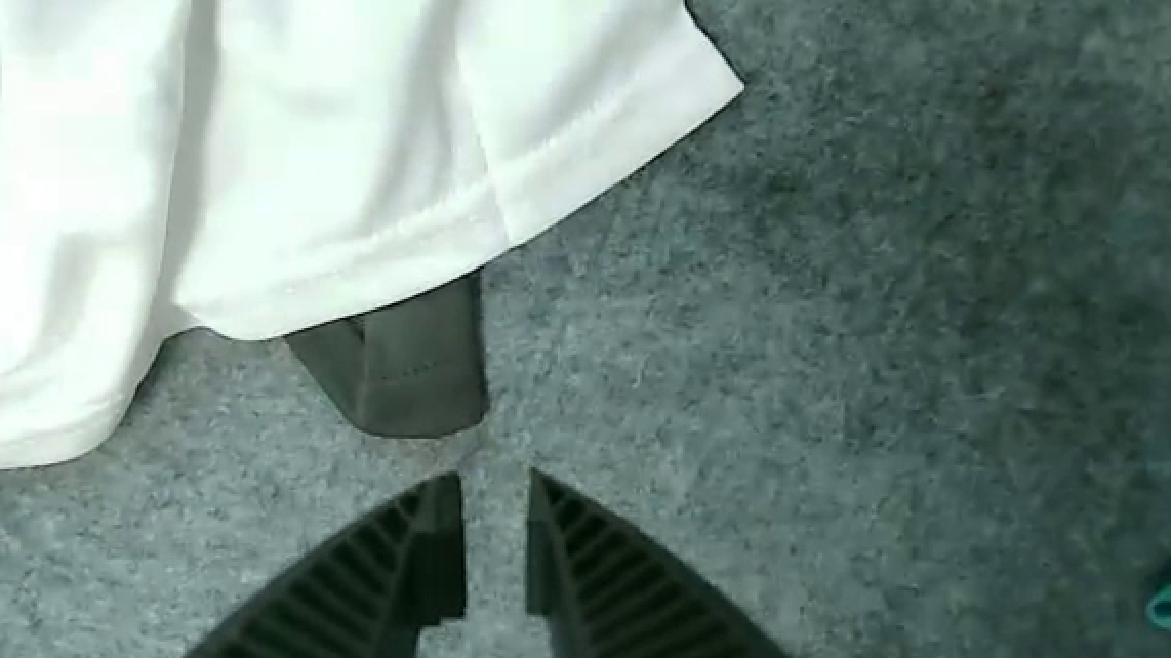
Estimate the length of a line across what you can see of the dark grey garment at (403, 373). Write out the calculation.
Actual size ≈ 3.5 cm
Endpoints: (381, 308), (425, 438)
Size in the image = √((425 - 381)² + (438 - 308)²) = 137 px
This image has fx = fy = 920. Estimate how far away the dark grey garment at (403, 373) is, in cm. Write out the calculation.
Distance from the camera = focal length × actual size / size in the image = 920 × 3.5 / 137 = 23.5 cm
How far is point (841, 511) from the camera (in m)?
0.237
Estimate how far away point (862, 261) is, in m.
0.225
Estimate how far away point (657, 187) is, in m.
0.224
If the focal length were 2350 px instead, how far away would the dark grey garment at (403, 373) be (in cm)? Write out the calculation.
Distance from the camera = focal length × actual size / size in the image = 2350 × 3.5 / 137 = 60.0 cm
